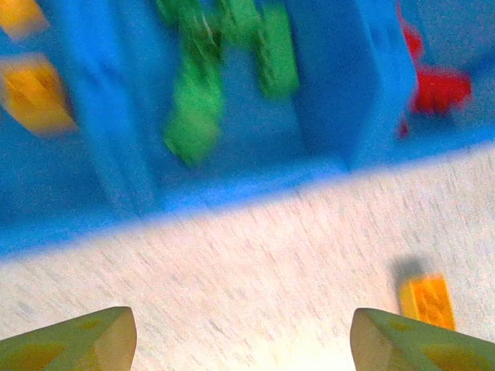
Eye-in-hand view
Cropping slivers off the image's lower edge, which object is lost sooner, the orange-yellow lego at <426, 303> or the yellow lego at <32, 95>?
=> the orange-yellow lego
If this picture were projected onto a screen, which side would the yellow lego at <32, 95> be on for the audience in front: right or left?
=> left
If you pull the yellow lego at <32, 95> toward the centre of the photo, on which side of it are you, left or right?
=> right
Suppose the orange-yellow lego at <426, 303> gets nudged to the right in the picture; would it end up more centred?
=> no
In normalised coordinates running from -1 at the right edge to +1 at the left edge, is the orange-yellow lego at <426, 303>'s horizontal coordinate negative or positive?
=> negative
